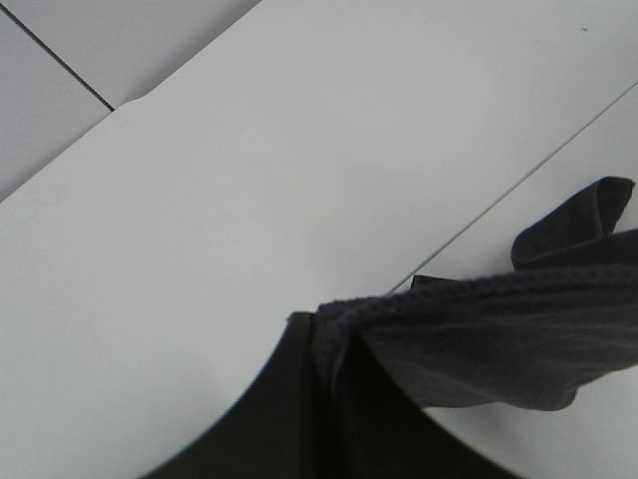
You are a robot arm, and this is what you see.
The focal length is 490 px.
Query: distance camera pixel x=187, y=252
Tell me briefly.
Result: 0.671 metres, roughly.
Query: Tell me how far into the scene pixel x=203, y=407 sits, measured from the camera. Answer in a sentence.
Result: The depth is 0.558 metres.
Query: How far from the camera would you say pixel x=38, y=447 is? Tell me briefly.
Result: Roughly 0.612 metres.
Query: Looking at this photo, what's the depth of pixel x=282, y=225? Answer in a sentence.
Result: It's 0.636 metres away.
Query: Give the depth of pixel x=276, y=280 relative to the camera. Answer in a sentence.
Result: It's 0.601 metres away.
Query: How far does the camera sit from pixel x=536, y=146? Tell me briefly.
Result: 0.557 metres, roughly.
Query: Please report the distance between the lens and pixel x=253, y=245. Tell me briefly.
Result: Approximately 0.637 metres.
